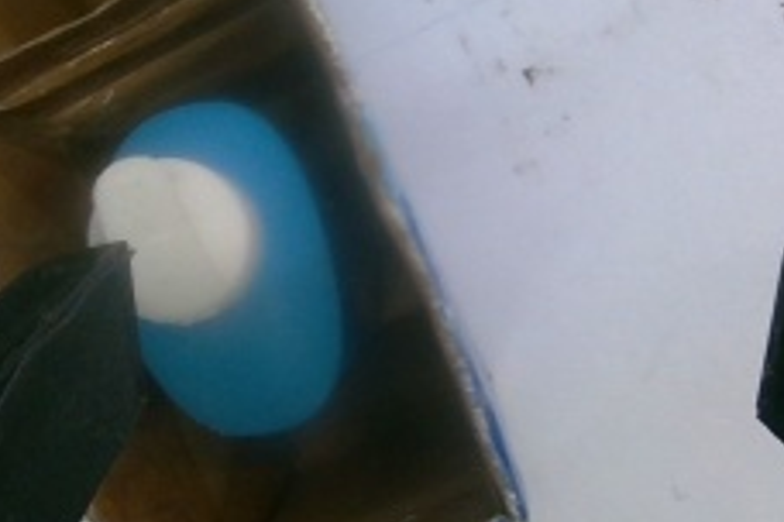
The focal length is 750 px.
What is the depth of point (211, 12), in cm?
21.7
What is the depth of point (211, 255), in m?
0.14
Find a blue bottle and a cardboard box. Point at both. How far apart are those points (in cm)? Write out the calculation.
Blue bottle: at (249, 314), depth: about 15.9 cm
Cardboard box: at (421, 382), depth: about 32.6 cm
Offset across the image: about 6.8 cm
Depth offset = 32.6 - 15.9 = 16.7 cm
Straight-line distance = sqrt(offset across the image^2 + depth offset^2) = sqrt(6.8^2 + 16.7^2) = 18.0 cm
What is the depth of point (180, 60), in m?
0.24
